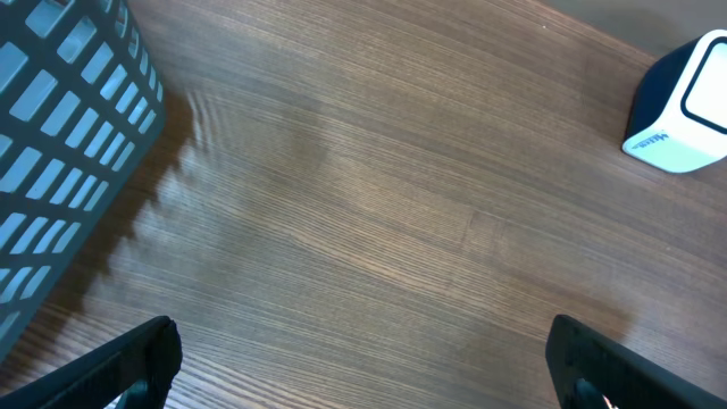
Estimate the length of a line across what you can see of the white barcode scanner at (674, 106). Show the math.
Real span ≈ 13.1 cm
Endpoints: (674, 51), (674, 172)
Span in pixels = 172 − 51 = 121 px
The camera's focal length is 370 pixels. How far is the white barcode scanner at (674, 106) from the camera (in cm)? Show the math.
Distance = focal length × real span ÷ span in pixels = 370 × 13.1 ÷ 121 = 40.1 cm
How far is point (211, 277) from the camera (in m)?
0.33
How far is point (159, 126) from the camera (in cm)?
33.1
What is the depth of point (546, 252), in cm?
38.8
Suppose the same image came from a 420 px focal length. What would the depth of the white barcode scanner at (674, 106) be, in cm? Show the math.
Distance = focal length × real span ÷ span in pixels = 420 × 13.1 ÷ 121 = 45.5 cm
